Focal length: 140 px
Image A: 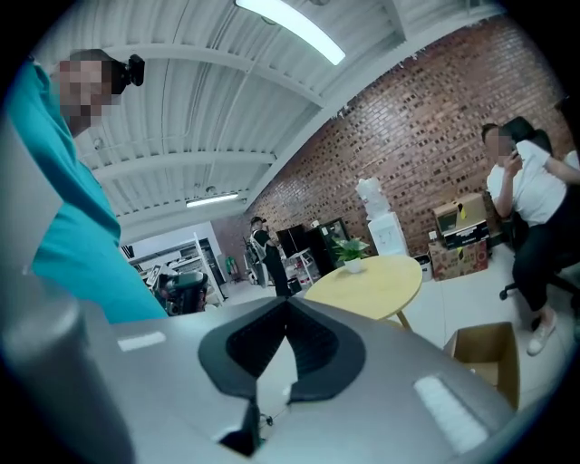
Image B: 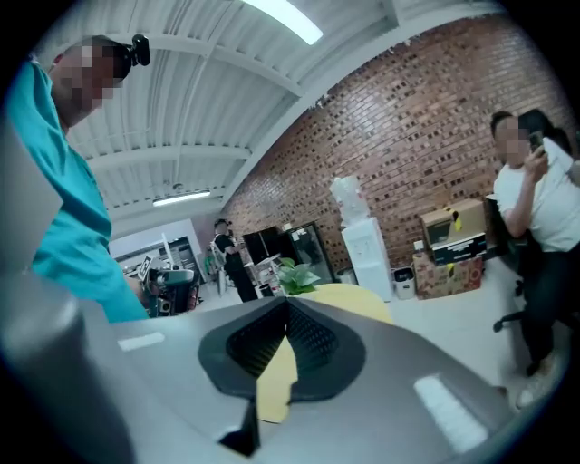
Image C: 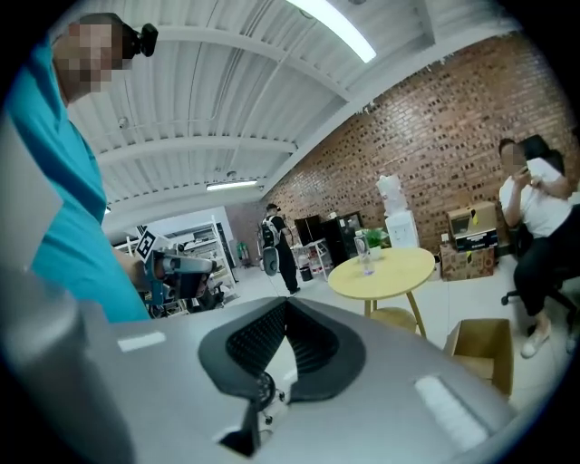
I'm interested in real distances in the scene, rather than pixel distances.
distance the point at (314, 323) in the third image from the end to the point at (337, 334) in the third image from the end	1.8 cm
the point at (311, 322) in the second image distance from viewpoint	7.2 cm
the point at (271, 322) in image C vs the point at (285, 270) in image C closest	the point at (271, 322) in image C
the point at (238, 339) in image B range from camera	5.7 cm
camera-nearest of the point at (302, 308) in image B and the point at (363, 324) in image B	the point at (363, 324) in image B
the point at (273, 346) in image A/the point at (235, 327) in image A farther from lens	the point at (273, 346) in image A
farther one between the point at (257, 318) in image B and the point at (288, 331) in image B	the point at (288, 331) in image B
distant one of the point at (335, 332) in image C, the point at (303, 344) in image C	the point at (303, 344) in image C
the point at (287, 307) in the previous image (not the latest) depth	9.5 cm
